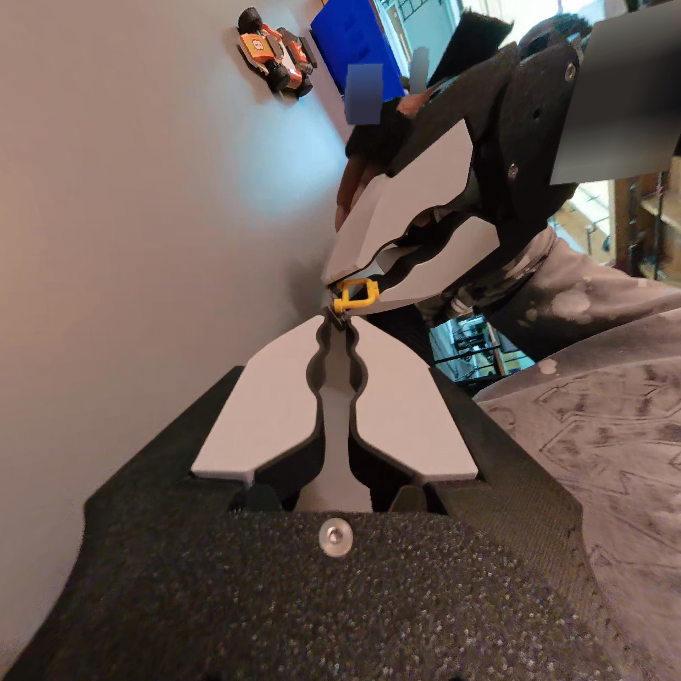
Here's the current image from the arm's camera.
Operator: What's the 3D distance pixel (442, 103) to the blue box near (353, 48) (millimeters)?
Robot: 589 mm
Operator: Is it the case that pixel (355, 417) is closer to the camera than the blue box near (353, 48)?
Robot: yes
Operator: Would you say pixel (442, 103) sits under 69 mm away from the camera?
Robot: no
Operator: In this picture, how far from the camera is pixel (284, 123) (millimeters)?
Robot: 282 mm
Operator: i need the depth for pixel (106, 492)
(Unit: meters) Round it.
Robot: 0.09 m
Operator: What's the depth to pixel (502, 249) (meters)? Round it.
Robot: 0.16 m
